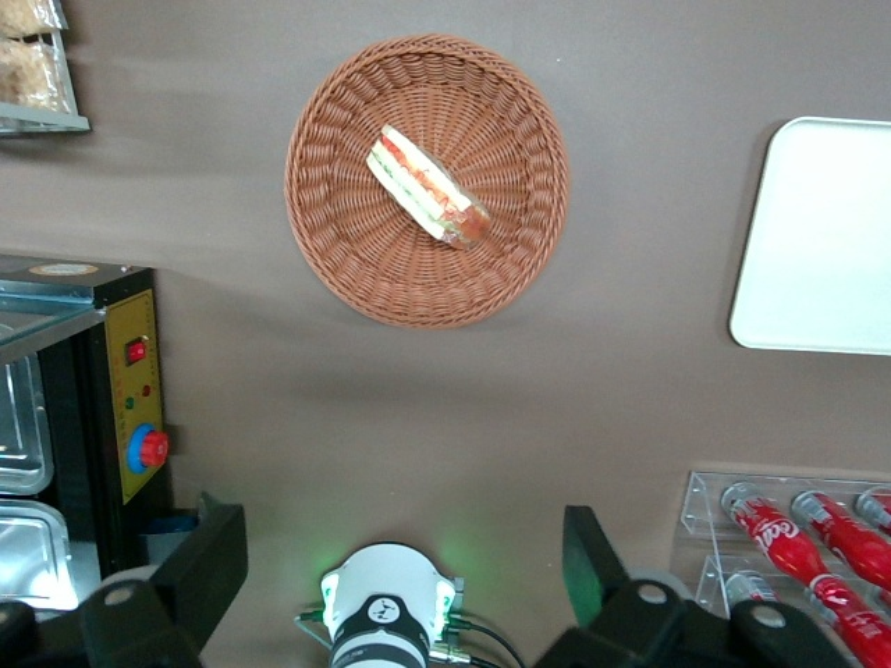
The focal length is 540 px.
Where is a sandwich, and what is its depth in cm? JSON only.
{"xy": [425, 189], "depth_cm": 50.9}
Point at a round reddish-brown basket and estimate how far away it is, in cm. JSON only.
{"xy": [334, 251], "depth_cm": 60.2}
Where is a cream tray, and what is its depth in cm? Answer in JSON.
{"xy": [822, 235], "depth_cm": 62.8}
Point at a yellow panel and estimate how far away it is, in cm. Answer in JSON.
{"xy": [134, 404], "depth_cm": 60.3}
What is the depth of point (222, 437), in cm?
70.2
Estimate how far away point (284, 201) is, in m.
0.61
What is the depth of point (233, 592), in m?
0.14
